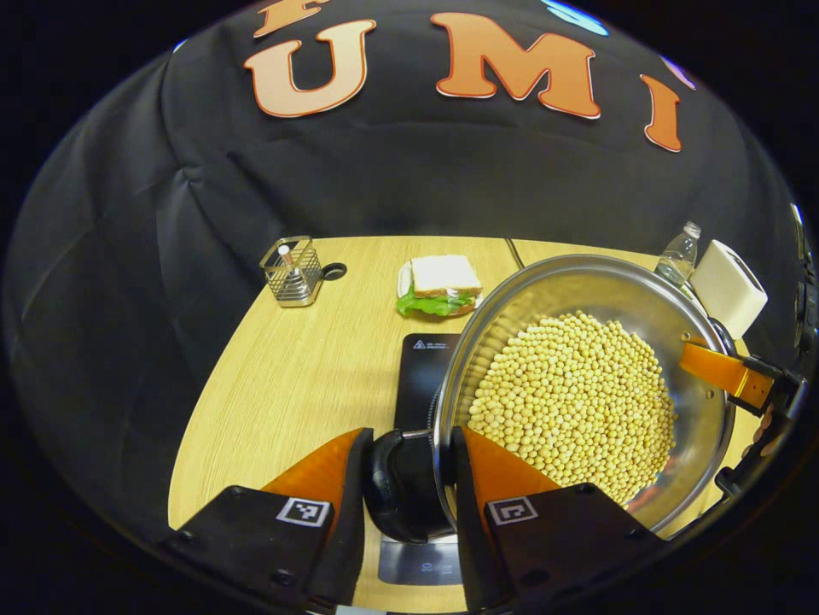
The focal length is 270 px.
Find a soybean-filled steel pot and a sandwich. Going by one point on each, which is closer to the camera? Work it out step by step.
Soybean-filled steel pot: pixel (599, 284), depth ≈ 21.3 cm
Sandwich: pixel (444, 289), depth ≈ 43.3 cm
Compare the depths: 21.3 < 43.3
Answer: soybean-filled steel pot
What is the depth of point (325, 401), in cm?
33.6
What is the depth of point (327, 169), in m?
0.54
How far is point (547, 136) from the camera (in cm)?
41.5
